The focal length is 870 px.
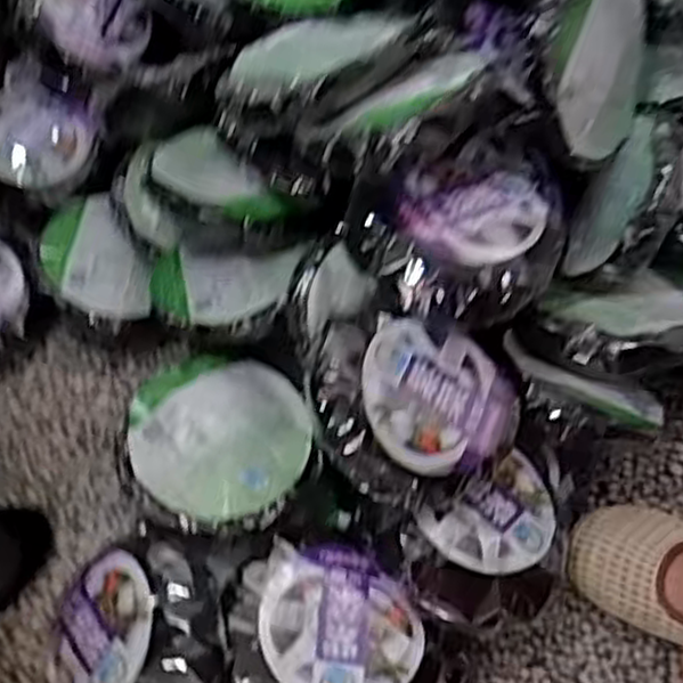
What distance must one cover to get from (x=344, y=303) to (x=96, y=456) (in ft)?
0.939

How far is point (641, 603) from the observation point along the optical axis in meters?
0.725

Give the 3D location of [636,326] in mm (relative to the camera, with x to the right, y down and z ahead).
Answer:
(246, -13, 742)

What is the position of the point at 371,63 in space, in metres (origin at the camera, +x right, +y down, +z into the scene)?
(0.022, -0.206, 0.646)

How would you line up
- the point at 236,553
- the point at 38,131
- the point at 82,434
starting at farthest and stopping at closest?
the point at 38,131 → the point at 82,434 → the point at 236,553

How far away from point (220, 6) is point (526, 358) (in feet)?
1.406

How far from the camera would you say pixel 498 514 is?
677mm

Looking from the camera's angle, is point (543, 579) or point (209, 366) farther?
point (209, 366)

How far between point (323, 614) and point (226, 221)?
1.075 feet

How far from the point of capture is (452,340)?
667 mm

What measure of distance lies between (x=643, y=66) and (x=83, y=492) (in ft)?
2.057

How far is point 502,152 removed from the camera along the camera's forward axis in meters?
0.783

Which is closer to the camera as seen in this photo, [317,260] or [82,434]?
[317,260]

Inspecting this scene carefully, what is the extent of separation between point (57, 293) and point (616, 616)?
569 millimetres

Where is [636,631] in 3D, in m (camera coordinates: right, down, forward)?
(0.247, 0.242, 0.746)

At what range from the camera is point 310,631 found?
638 millimetres

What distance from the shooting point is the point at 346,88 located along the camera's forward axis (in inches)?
25.87

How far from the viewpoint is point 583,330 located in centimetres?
73.9

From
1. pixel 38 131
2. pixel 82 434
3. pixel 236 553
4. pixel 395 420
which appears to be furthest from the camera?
pixel 38 131

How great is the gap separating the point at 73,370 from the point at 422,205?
1.265 feet

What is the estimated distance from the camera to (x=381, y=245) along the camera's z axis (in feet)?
2.194

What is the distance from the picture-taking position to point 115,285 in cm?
81.8

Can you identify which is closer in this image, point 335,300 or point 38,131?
point 335,300
